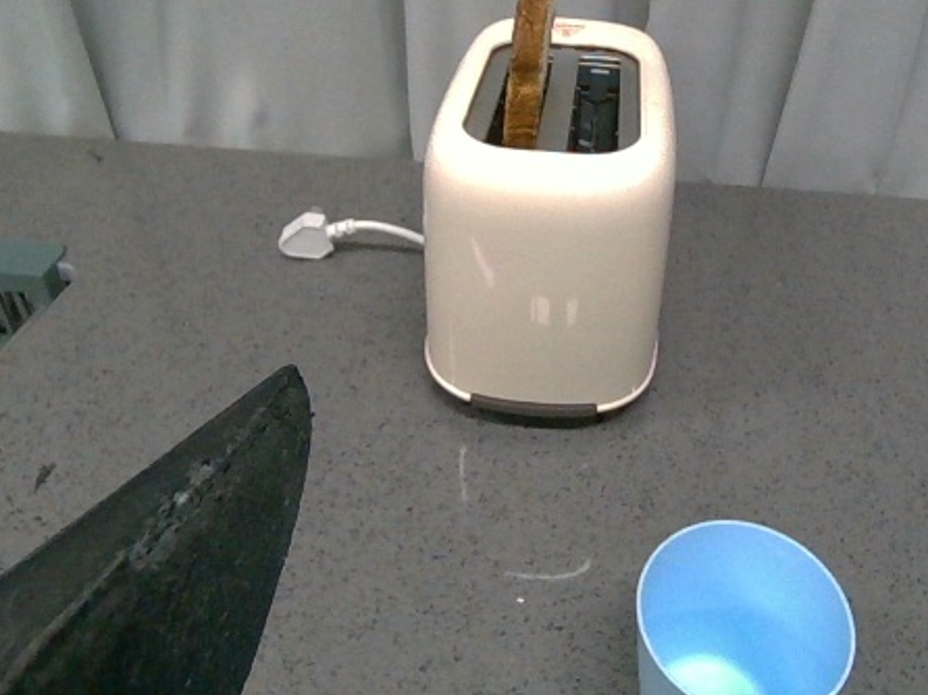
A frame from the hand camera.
Prompt: fingers -> the blue cup: lateral, vertical, depth? (in cm) Roughly is fine. Just the number. Use signs: + is left and down and forward.
Response: (-6, 25, 14)

